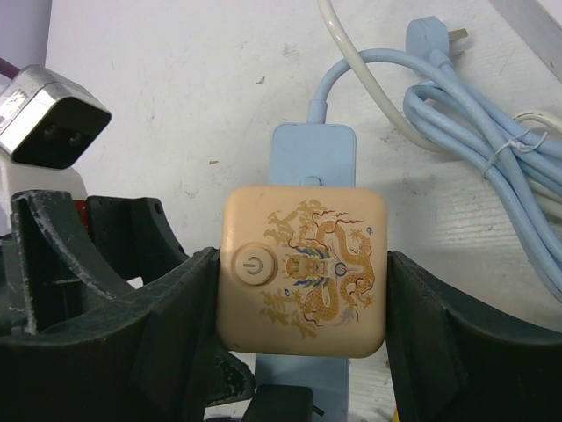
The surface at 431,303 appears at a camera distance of 88 mm.
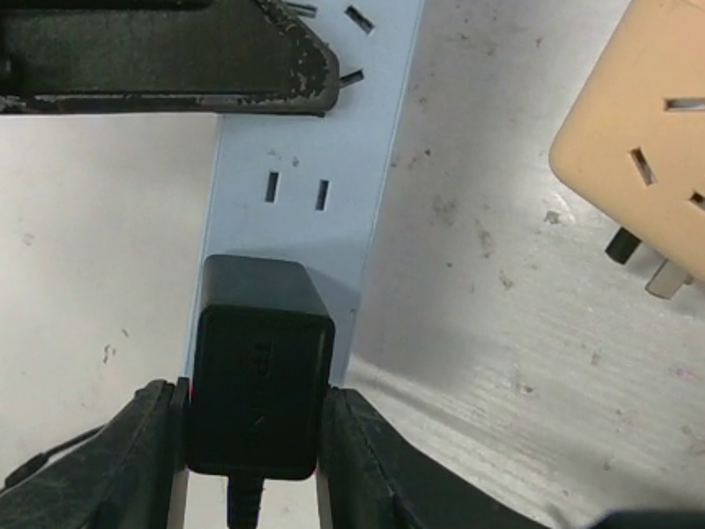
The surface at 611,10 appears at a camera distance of 208 mm.
